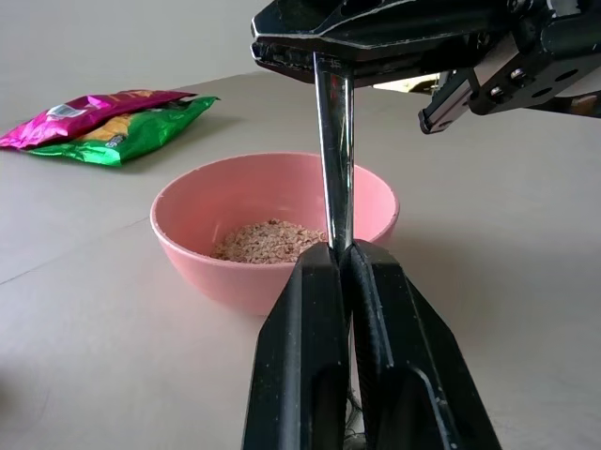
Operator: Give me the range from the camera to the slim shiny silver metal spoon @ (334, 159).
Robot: about 101 millimeters
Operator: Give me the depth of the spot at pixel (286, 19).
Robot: about 98 millimeters
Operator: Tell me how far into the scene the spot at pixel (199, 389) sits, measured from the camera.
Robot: about 170 millimeters
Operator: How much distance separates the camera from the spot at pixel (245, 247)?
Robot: about 244 millimeters
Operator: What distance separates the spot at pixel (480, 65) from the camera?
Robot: about 125 millimeters
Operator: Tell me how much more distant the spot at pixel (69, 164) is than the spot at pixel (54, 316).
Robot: about 189 millimeters
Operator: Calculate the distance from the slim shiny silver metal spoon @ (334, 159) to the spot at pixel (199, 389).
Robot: about 129 millimeters
